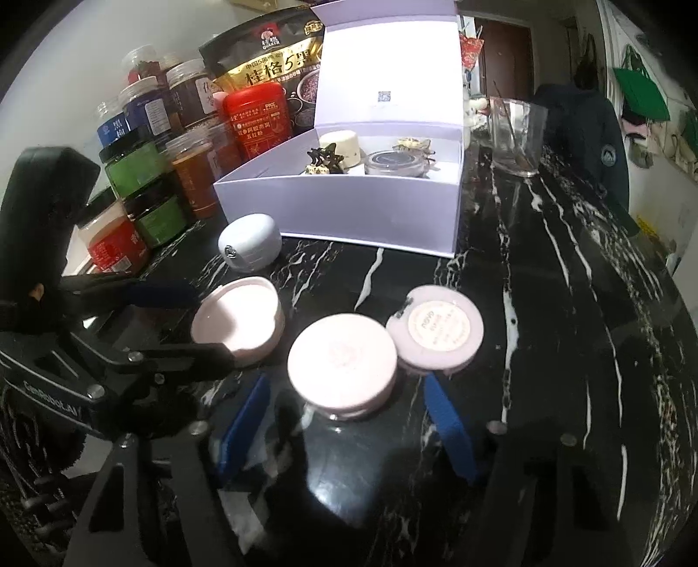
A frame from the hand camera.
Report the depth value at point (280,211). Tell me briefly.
That's 21.9 cm.

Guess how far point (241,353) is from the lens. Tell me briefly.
13.0 cm or so.

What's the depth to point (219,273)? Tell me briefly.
It's roughly 21.6 cm from the lens.

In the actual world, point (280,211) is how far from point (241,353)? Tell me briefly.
Just about 13.8 cm.

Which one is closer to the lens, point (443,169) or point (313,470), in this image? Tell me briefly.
Point (313,470) sits closer.

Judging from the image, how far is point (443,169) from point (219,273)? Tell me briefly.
It's about 29.5 cm.

